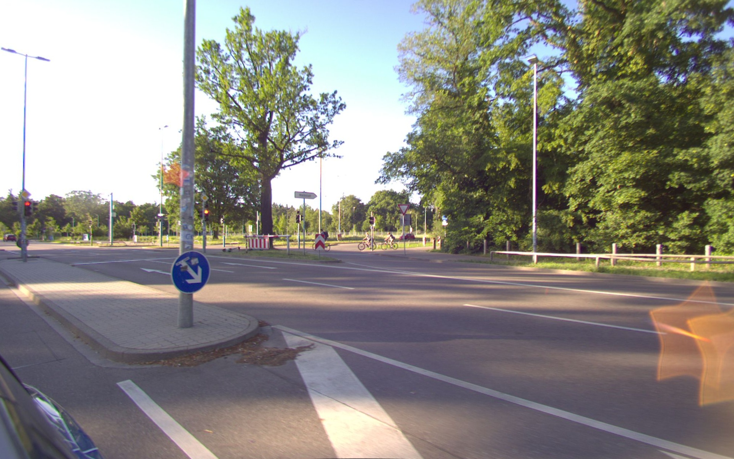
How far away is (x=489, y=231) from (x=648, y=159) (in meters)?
8.65

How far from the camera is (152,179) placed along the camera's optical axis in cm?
7327

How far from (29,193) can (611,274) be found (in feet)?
89.6

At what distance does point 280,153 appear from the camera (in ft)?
90.5

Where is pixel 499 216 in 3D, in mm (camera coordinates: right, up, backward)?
(8306, 673, -22860)

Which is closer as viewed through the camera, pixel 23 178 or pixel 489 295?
pixel 489 295

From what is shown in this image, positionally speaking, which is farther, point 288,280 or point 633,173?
point 633,173

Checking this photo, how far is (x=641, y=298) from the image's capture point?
7.94 meters

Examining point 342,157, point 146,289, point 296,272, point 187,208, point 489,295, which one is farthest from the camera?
point 187,208

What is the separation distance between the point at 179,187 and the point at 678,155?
2687 inches

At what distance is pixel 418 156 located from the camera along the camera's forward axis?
22.5 metres

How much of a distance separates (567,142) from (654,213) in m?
4.90

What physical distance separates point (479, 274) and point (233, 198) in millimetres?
70731

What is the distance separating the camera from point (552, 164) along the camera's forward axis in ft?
70.3

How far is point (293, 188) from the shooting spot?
1933 centimetres

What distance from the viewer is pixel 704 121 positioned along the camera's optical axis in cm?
1679

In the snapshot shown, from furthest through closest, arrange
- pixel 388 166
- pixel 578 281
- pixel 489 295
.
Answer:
pixel 388 166 → pixel 578 281 → pixel 489 295

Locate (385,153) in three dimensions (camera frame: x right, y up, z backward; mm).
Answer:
(1517, 4558, -23924)

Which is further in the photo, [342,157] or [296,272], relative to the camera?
[342,157]

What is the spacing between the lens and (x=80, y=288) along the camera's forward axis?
963 centimetres

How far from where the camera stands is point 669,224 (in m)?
18.2

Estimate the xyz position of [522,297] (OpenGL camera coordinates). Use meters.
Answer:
(3.43, -1.45, -8.14)

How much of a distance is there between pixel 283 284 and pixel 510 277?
23.7 feet
